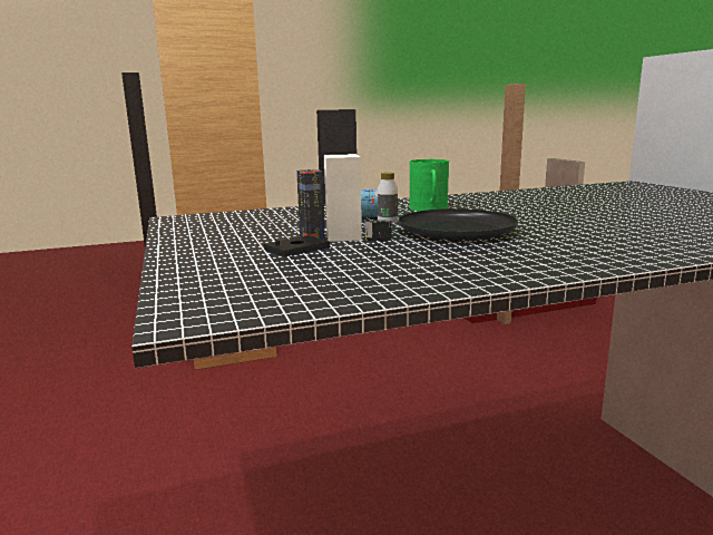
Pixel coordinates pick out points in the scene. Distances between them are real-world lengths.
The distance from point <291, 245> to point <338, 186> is 149mm.
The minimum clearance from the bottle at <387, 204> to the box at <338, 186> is 117mm.
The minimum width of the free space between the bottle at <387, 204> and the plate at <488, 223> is 30mm.
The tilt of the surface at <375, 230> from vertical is 0°.
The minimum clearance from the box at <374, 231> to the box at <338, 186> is 7mm.
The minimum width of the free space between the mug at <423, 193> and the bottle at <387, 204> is 120mm.
